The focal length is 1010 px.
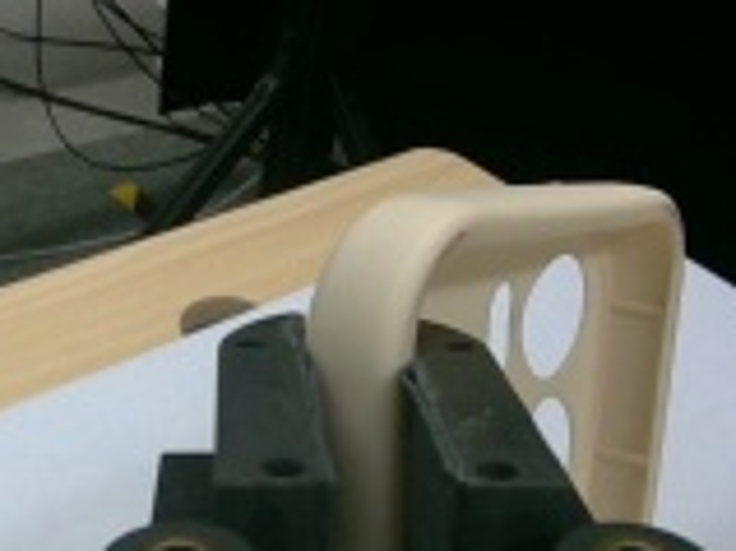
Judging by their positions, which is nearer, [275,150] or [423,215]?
[423,215]

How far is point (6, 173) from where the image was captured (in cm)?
172.9

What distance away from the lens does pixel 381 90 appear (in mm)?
1528

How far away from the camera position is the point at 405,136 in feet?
4.98

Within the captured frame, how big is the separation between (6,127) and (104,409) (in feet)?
5.24

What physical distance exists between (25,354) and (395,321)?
0.40 m

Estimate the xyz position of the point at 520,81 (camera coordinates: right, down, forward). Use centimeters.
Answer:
(19.0, -24.6, 132.5)

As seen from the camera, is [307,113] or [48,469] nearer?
[48,469]

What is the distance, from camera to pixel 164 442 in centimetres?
40.6

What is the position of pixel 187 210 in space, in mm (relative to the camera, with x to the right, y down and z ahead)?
(-284, -100, 1556)

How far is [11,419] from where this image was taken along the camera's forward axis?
15.74 inches

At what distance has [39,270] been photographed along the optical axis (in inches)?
60.53

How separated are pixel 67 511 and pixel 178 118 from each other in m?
1.63

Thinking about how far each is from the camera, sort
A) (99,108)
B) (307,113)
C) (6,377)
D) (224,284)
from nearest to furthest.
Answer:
(6,377), (224,284), (307,113), (99,108)

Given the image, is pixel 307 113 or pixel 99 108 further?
pixel 99 108

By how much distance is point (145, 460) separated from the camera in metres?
0.40

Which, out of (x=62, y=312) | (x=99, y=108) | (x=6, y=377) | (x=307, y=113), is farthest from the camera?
(x=99, y=108)

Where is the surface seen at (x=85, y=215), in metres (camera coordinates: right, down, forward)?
(-0.483, -0.102, 1.680)

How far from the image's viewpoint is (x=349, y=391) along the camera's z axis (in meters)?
0.10

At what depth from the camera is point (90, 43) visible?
216.8 cm

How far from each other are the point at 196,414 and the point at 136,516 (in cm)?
6.2

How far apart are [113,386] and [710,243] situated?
904 millimetres

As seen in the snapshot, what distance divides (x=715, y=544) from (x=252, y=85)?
1.34m
